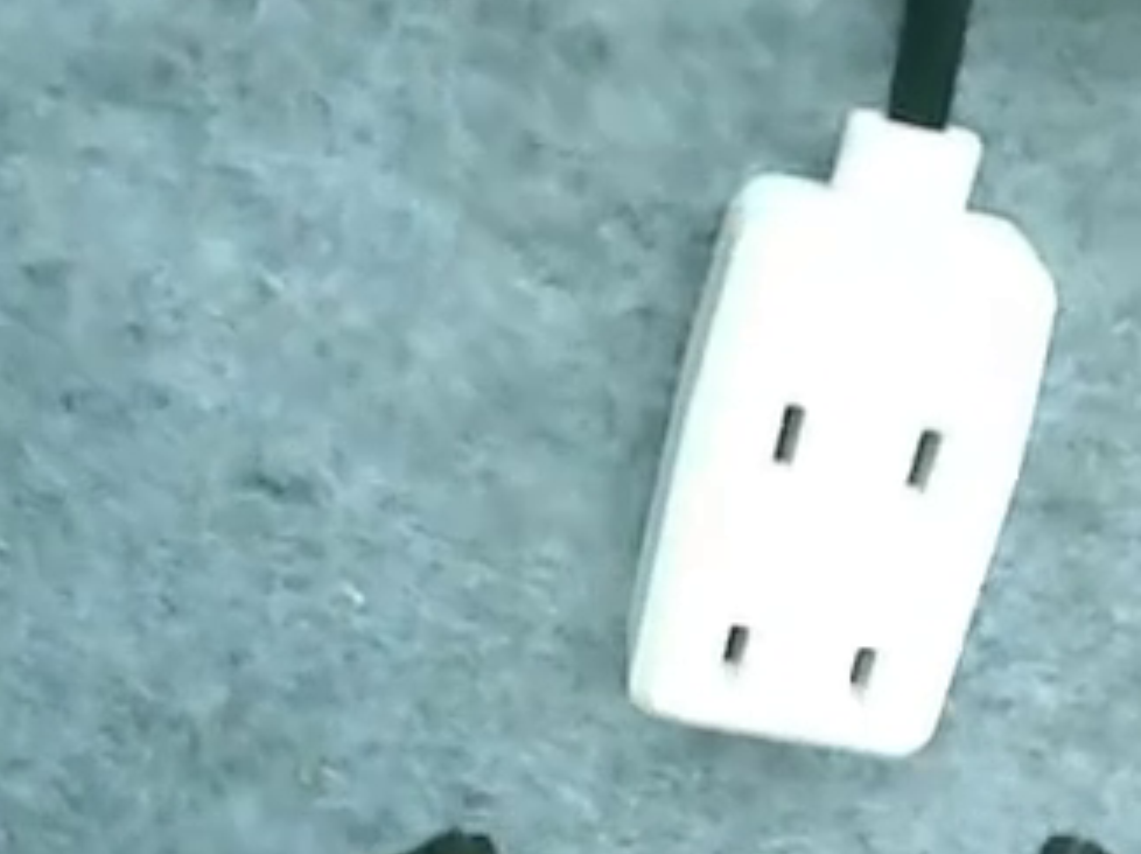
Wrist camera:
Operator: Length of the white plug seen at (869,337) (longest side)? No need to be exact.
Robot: 6 centimeters
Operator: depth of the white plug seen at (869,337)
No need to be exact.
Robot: 13 centimeters
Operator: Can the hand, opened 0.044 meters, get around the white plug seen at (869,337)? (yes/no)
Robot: yes
